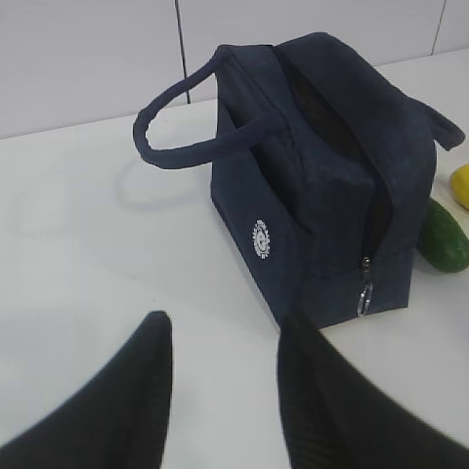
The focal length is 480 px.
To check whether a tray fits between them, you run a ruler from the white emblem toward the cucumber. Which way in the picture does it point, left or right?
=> right
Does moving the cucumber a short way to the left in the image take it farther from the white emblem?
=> no
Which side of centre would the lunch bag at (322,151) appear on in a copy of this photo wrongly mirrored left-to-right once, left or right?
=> left
